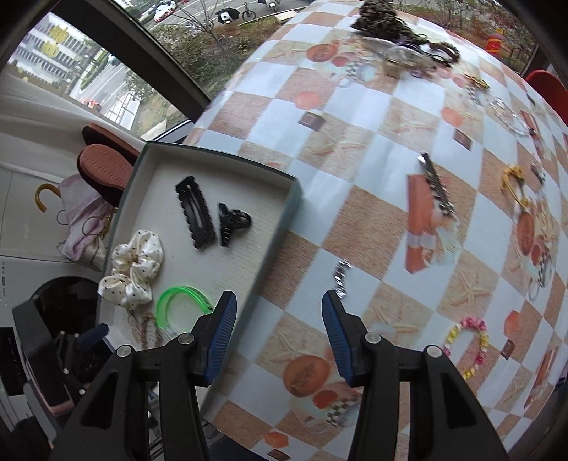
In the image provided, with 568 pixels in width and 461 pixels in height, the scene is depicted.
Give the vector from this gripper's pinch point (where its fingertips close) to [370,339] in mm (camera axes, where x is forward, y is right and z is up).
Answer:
(-56, 35, -1)

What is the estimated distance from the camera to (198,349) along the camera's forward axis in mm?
72

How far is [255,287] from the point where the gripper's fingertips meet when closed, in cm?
5.3

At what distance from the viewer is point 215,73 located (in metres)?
1.438

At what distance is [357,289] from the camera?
0.180 m

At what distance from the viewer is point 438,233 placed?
16.3 cm

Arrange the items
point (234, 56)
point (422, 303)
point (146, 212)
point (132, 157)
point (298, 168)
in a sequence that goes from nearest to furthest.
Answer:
point (422, 303), point (298, 168), point (146, 212), point (132, 157), point (234, 56)

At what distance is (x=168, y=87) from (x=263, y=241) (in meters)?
0.642

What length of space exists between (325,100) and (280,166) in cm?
9.9

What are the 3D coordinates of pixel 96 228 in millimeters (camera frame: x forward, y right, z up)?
(423, -473, 36)

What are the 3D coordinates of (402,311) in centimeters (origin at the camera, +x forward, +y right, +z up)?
(16.6, 11.1, -6.2)

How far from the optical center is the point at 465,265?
0.151 metres

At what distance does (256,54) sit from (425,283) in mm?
374

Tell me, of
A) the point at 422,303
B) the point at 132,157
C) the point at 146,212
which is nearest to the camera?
the point at 422,303

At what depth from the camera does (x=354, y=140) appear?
0.639 feet

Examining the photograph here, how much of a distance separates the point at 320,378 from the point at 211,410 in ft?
0.489

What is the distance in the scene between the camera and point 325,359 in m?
0.180

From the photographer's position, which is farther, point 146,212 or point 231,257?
point 146,212

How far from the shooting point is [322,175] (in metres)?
0.200

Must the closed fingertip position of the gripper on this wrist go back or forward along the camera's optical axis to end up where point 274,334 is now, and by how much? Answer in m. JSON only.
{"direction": "forward", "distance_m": 0.067}

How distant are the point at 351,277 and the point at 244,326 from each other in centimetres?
11.0

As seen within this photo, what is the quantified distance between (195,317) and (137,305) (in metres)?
0.103

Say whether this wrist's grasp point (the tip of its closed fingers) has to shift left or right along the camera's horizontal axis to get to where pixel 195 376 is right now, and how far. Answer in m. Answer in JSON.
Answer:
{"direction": "left", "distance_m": 0.030}

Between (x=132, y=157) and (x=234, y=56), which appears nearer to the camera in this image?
(x=132, y=157)

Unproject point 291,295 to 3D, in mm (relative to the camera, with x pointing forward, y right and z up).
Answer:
(196, 12, -49)

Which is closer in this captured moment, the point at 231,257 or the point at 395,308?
the point at 395,308

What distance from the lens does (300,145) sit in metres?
0.208
